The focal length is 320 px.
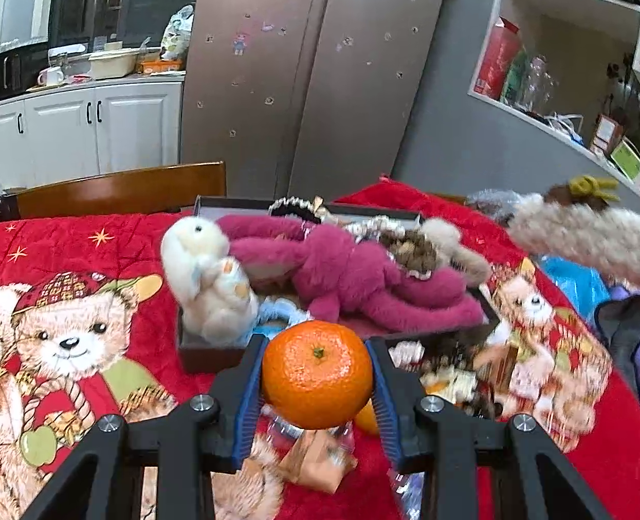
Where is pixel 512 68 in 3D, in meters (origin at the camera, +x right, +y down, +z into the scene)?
(0.655, -0.649, 0.775)

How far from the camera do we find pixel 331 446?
0.578ft

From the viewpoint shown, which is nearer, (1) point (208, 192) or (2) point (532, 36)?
(1) point (208, 192)

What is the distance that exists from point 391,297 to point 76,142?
1.666m

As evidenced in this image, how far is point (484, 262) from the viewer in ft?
1.045

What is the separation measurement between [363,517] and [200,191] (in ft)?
1.655

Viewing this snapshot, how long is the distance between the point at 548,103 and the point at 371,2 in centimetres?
71.0

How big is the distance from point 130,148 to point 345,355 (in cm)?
164.3

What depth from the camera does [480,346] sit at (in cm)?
30.4

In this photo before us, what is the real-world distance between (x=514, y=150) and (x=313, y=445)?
101.4 centimetres

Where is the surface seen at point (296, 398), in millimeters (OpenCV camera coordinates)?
(-7, 41, 87)

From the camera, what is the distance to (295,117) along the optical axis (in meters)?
1.091

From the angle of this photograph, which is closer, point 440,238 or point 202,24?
point 440,238

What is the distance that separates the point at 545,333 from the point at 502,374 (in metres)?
0.153

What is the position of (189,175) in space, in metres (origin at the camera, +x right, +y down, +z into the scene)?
(-0.220, -0.142, 0.486)

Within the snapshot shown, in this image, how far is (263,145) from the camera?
3.705 feet

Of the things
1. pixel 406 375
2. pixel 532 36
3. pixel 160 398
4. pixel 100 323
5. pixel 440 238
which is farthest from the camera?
pixel 532 36

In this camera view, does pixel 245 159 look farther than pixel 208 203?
Yes

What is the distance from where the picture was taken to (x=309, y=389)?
0.087 meters

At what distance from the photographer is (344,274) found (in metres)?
0.283

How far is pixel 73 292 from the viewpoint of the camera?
0.247 meters

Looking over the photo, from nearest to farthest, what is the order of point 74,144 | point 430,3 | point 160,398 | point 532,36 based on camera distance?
1. point 160,398
2. point 532,36
3. point 430,3
4. point 74,144

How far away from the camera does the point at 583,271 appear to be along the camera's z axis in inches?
15.45
